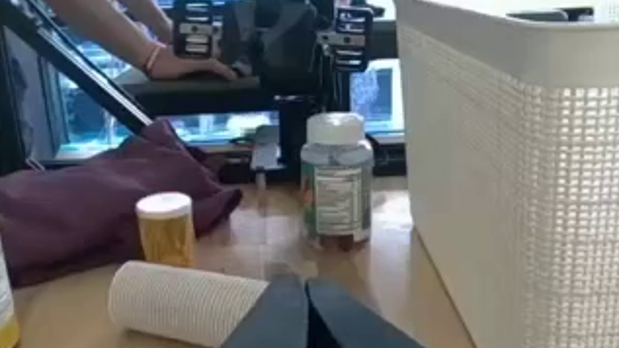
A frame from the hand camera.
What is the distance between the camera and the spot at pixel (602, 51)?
about 25.7 centimetres

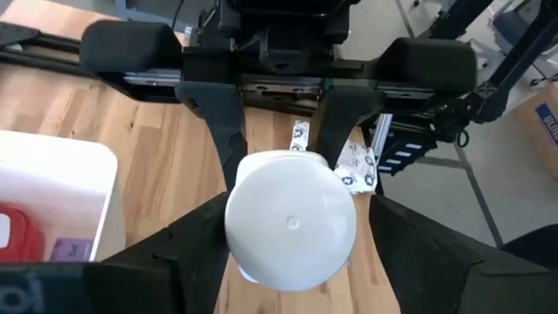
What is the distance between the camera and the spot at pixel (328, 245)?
about 8.8 centimetres

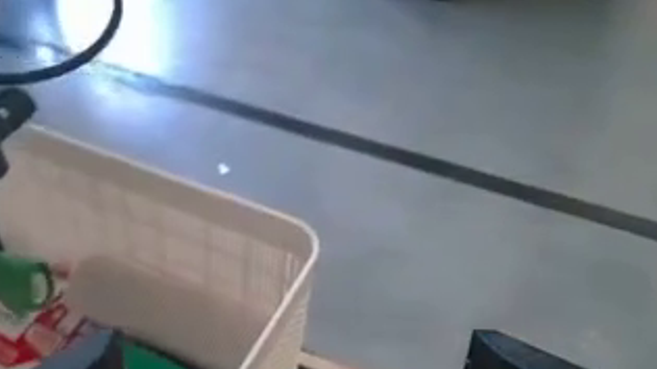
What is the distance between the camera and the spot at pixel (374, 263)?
about 181.7 centimetres

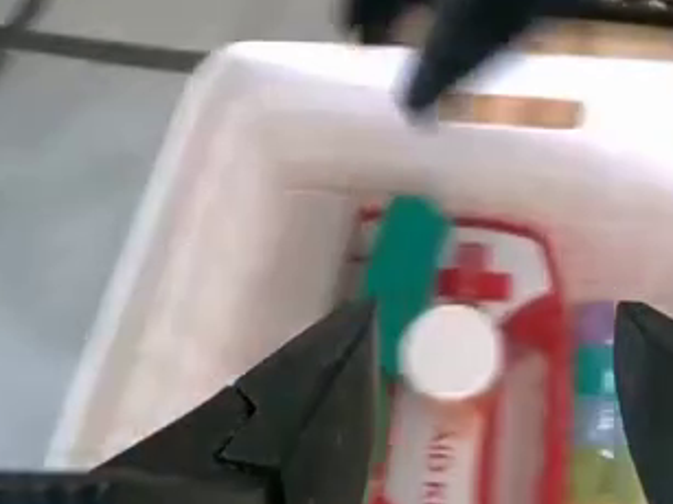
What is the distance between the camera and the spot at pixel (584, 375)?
about 44.2 centimetres

